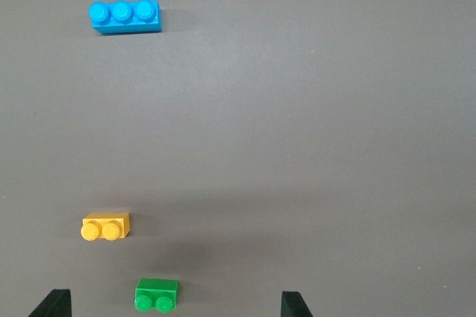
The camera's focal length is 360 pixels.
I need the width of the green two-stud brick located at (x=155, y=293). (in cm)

6.3 centimetres.

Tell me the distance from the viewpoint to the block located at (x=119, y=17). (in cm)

48.4 centimetres.

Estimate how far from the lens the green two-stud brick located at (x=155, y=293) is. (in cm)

53.9 centimetres.

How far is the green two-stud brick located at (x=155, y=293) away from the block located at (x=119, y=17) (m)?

0.402 metres.

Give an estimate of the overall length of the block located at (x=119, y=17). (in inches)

3.7 inches.

